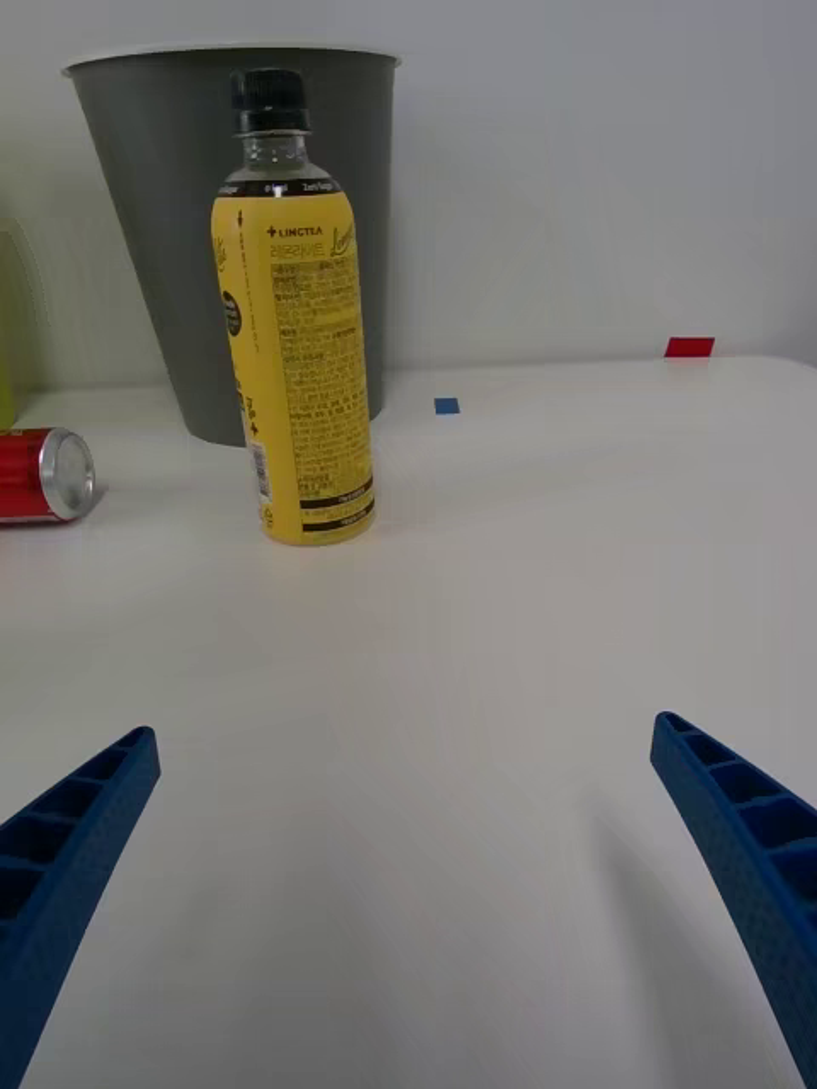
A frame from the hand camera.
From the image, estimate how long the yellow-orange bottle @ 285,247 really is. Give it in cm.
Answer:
About 20.4 centimetres
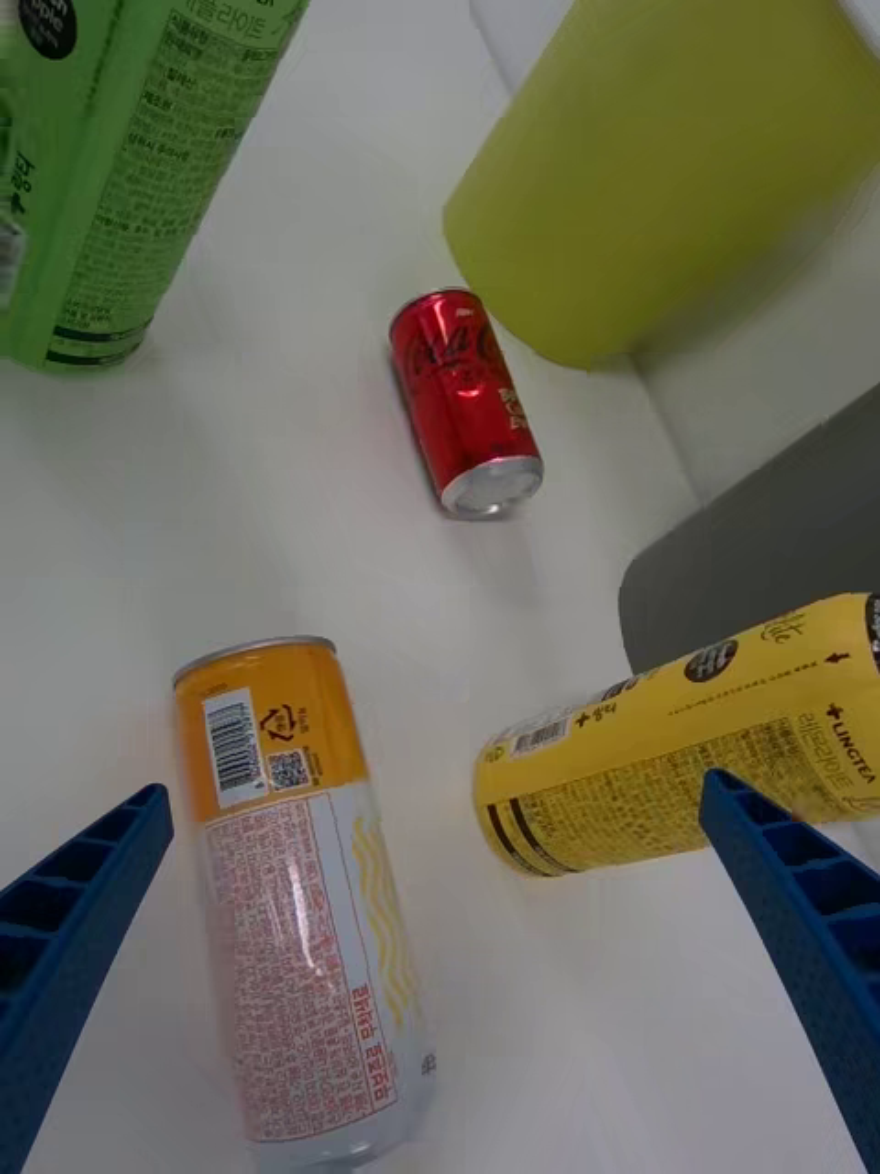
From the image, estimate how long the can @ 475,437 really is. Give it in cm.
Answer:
About 11.3 centimetres
